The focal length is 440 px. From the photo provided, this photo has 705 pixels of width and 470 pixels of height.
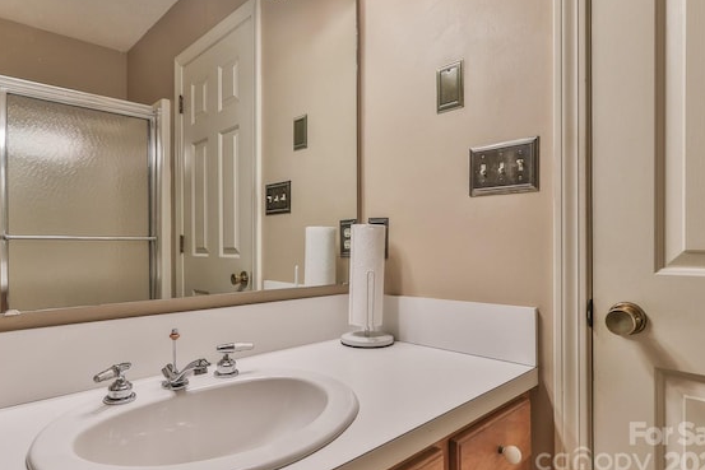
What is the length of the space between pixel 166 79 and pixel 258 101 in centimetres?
26

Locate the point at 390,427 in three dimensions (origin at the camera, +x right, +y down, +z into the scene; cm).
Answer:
(6, 29, 68)

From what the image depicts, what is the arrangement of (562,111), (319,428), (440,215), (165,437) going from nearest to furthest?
(319,428), (165,437), (562,111), (440,215)

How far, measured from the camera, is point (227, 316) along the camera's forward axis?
106 centimetres

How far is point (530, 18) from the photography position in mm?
991

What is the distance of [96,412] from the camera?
73cm

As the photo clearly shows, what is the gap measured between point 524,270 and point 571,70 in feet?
1.46

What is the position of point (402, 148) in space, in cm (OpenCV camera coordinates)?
(14, -25, 127)

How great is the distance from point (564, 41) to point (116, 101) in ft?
3.15

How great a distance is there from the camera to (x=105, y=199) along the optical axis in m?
0.92

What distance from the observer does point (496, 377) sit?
92cm

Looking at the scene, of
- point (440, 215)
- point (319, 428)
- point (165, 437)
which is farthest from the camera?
point (440, 215)

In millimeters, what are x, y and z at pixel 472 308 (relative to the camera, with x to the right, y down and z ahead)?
(298, 183, 1098)

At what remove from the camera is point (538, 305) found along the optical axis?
3.25 ft

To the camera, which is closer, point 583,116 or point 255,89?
point 583,116

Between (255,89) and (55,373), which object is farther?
(255,89)

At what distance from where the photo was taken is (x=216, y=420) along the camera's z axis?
859 mm

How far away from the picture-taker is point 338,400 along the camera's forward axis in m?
0.76

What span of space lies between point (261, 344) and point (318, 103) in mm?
716

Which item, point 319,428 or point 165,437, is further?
point 165,437

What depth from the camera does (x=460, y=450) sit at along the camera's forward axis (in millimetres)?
770

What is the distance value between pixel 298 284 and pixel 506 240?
0.58 meters

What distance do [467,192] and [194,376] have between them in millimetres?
764
